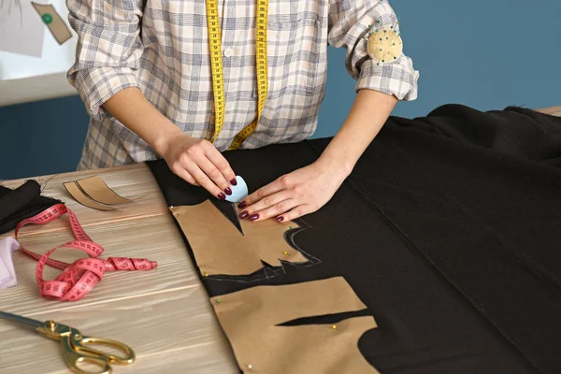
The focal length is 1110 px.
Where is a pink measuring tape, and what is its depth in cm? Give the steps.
Location: (80, 267)
Endpoints: (15, 236), (153, 267)
Span in pixels = sqrt((153 - 15)**2 + (267 - 236)**2) = 141 px
Actual span ~ 19.3 cm
Depth = focal length * actual span / span in pixels = 1110 * 19.3 / 141 = 151.9 cm
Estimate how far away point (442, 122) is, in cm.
202.0
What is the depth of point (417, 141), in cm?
193.6
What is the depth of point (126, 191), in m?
1.795
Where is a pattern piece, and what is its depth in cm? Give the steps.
Location: (233, 242)
Endpoints: (173, 215), (308, 260)
Span in pixels = sqrt((308 - 173)**2 + (260 - 215)**2) = 142 px
Actual span ~ 20.7 cm
Depth = focal length * actual span / span in pixels = 1110 * 20.7 / 142 = 161.8 cm
